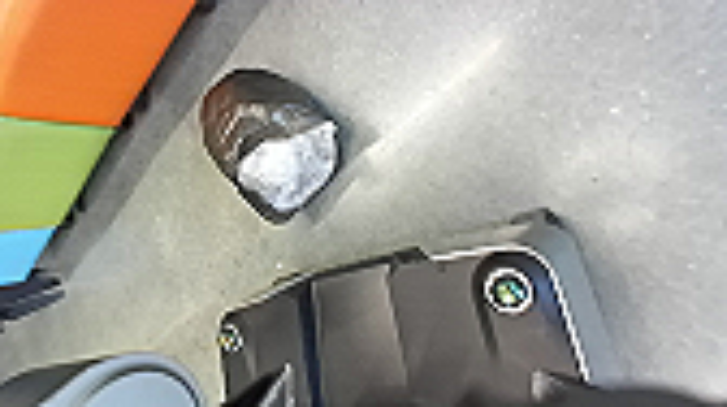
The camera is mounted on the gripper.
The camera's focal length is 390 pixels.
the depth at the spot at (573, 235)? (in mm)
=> Around 699 millimetres
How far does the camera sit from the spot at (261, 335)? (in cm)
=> Around 72.7 centimetres
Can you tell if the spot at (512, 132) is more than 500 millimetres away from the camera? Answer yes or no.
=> Yes
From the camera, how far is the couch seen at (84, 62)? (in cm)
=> Around 102.8 centimetres
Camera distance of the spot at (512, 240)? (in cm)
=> Around 50.4 centimetres
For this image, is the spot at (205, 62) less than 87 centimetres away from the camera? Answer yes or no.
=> No
